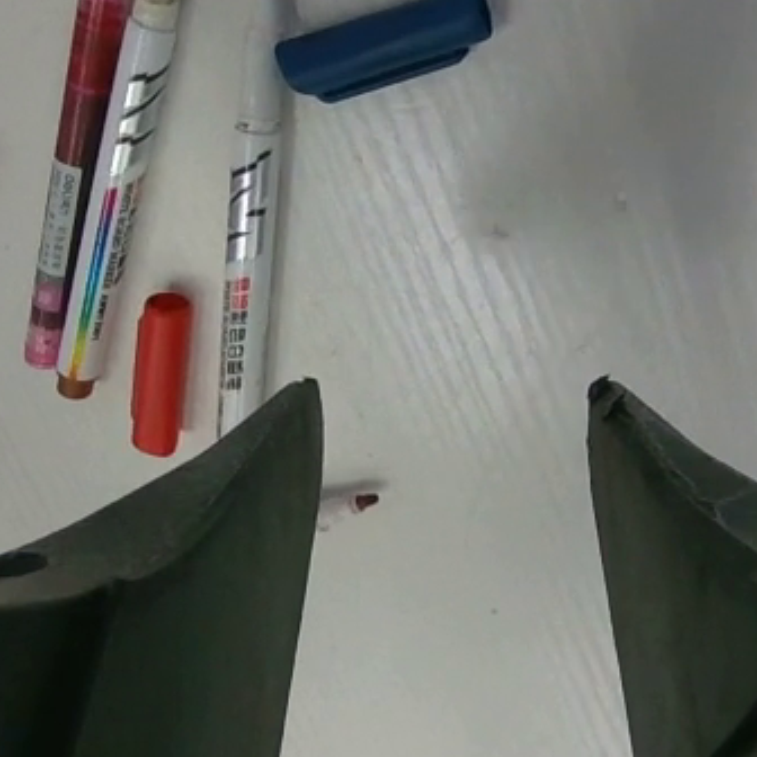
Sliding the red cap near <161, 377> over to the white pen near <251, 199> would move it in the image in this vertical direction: up.
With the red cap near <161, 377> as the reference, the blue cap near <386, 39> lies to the right in the picture.
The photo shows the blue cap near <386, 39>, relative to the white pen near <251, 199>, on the right.
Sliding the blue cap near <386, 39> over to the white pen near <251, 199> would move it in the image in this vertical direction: down.
